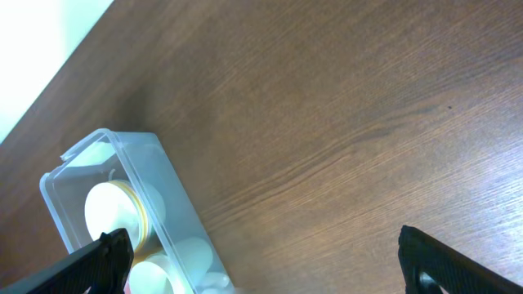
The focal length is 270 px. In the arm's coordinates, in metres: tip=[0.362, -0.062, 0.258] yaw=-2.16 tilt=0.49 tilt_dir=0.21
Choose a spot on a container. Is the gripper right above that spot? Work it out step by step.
Container: at (124, 149)
Where the gripper would land: (334, 155)
Error right in the image ≈ -0.267 m
Error up in the image ≈ 0.004 m
Image right, in the arm's axes = (cos(yaw), sin(yaw)) = (cos(-2.16), sin(-2.16)) = (-0.556, -0.831)
Image up, in the arm's axes = (-sin(yaw), cos(yaw)) = (0.831, -0.556)
Move = error right × image right + error up × image up = -0.267 × (-0.556, -0.831) + 0.004 × (0.831, -0.556) = (0.152, 0.220) m
New position = tip + move = (0.362, -0.062) + (0.152, 0.220) = (0.514, 0.158) m
Distance to move = √(0.152² + 0.220²) = 0.267 m
Lined up (within 0.02 m)? 0.267 ≥ 0.02, so no
